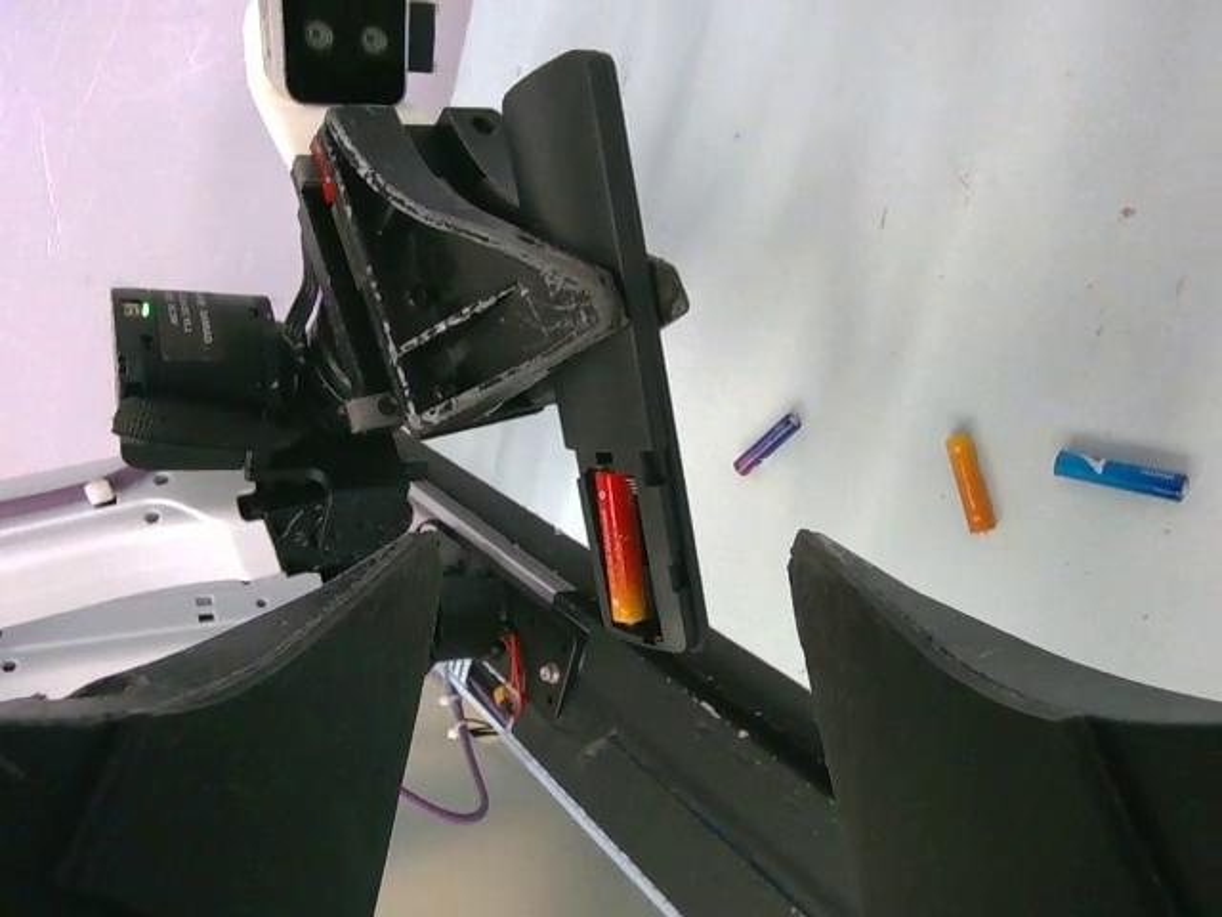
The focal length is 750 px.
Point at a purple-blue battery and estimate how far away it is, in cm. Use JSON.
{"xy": [791, 421], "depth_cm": 39.1}
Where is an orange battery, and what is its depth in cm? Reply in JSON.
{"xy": [978, 507], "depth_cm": 31.9}
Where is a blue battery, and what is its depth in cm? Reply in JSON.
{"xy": [1121, 476], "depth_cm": 27.9}
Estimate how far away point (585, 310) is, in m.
0.173
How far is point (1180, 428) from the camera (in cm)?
27.4
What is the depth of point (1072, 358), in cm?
30.2
